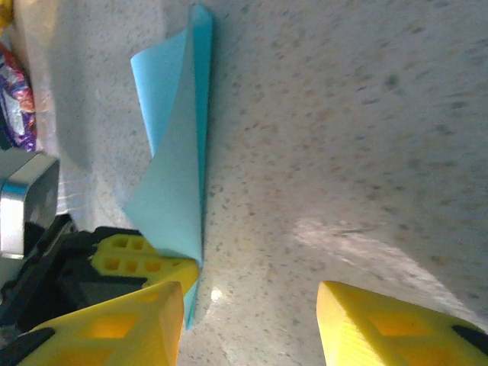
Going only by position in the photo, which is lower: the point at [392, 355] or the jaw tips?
In the photo, the point at [392, 355] appears lower than the jaw tips.

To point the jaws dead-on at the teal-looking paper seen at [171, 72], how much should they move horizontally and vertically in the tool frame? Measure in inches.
It's 1.7 in left and 2.2 in up in the gripper's frame.

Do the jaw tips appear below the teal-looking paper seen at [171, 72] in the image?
Yes.

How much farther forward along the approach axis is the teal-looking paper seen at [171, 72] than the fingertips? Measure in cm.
Around 10.7 cm forward.

